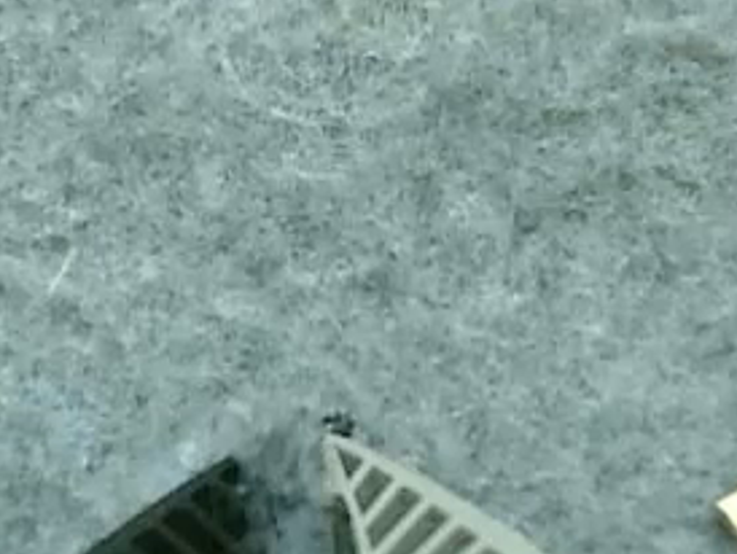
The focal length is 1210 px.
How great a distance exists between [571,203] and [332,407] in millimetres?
35

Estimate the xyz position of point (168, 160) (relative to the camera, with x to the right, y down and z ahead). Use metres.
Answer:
(-0.023, -0.013, 0.137)

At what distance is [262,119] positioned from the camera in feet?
0.45

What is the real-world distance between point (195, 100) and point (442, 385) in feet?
0.14

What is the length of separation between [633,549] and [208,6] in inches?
3.01

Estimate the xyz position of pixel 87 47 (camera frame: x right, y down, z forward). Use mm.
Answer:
(-32, -26, 139)

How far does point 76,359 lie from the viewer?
136mm

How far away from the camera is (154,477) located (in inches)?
5.30

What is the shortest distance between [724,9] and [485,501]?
0.196 feet

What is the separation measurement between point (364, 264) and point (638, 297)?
0.03m

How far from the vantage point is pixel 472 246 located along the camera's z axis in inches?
5.28

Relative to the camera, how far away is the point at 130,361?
0.14m

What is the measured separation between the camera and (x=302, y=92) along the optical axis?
13.7 cm

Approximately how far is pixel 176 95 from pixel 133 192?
1.2 centimetres

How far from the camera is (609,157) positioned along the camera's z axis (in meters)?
0.13

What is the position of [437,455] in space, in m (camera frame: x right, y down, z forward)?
(0.008, 0.020, 0.133)

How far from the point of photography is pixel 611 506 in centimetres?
13.1

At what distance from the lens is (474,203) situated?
13.4 centimetres
